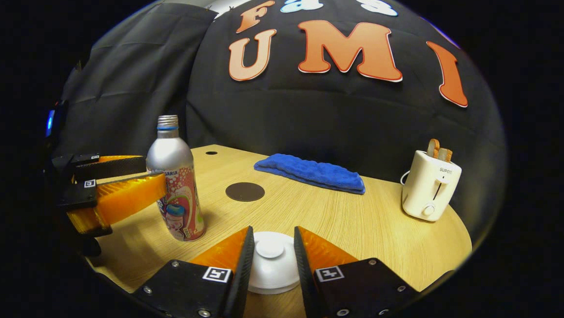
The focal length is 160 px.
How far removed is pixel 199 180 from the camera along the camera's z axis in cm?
40.0

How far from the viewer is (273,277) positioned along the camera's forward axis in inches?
3.52

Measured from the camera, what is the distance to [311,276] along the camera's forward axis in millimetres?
65

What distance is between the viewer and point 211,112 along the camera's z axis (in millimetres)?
775

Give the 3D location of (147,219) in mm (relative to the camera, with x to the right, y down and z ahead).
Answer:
(-260, 135, 194)

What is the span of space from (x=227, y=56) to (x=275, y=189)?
823mm

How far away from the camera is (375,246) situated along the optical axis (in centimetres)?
19.5

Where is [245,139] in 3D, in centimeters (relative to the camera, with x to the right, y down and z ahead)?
(-17.0, -10.3, 71.7)

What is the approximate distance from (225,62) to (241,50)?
0.122m

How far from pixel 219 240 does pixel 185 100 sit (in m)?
1.027

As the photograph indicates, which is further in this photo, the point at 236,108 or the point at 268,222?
the point at 236,108

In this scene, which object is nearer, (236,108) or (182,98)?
(236,108)

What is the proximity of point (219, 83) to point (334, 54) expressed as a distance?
0.604 metres

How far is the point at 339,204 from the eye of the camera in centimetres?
34.6

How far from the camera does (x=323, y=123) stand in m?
0.531

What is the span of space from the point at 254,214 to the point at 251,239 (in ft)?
0.543

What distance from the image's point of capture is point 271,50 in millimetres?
524

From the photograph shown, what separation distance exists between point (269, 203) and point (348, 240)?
0.191 meters

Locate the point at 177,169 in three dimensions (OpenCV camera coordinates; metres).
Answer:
(-0.129, 0.015, 0.161)

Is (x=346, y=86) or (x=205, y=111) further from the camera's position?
(x=205, y=111)

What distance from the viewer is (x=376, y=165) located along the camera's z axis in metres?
0.484

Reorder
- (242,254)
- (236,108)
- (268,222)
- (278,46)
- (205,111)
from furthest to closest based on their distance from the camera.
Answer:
(205,111) > (236,108) > (278,46) > (268,222) > (242,254)

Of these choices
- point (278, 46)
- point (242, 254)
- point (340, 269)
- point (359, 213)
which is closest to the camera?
point (340, 269)
